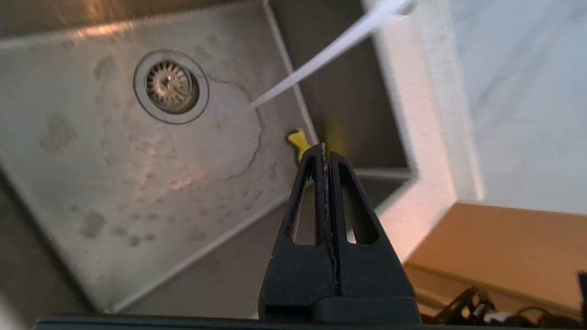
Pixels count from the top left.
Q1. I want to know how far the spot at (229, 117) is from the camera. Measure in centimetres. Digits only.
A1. 52.9

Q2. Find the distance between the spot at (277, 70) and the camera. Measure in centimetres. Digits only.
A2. 59.4

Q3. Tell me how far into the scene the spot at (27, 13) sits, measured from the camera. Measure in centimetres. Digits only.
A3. 34.4

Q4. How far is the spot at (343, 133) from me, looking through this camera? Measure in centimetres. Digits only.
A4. 56.8

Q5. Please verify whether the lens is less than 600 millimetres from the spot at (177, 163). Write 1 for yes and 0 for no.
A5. 1

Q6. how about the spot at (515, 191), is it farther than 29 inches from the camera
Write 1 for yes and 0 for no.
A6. 0

